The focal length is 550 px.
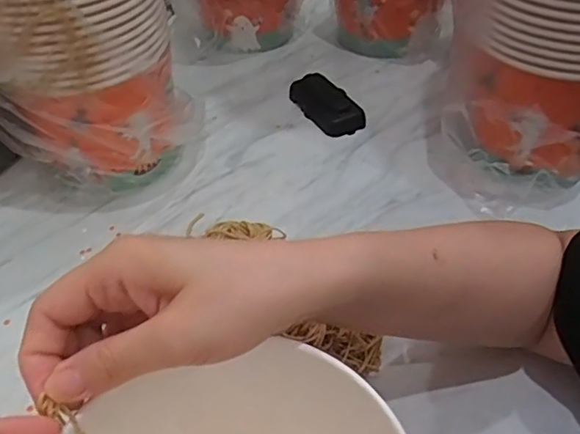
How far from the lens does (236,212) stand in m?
0.548

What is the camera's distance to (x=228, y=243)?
10.07 inches

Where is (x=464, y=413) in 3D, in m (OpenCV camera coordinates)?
(0.123, 0.138, 0.386)

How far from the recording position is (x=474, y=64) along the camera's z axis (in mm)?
501

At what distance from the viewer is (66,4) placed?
0.402 metres

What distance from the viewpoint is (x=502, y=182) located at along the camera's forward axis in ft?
1.715

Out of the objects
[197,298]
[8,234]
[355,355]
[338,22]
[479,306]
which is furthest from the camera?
[338,22]

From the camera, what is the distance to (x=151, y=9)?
469 mm

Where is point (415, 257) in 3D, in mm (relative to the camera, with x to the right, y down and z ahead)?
(69, 22, 300)

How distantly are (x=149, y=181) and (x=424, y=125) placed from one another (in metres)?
0.308

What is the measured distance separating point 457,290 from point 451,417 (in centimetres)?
11.4

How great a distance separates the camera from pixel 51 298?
240 millimetres

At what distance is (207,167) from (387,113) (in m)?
0.219

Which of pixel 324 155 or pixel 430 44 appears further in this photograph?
pixel 430 44

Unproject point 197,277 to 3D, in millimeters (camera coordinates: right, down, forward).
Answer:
(-39, 26, 233)

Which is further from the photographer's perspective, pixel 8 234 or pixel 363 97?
pixel 363 97

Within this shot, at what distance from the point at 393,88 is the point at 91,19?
0.381 metres

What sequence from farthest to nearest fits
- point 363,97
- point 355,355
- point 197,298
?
1. point 363,97
2. point 355,355
3. point 197,298

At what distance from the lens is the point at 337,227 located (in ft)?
1.769

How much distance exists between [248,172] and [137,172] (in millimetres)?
113

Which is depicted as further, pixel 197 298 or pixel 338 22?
pixel 338 22

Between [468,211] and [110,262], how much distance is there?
1.258 feet

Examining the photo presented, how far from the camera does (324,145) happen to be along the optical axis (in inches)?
23.64
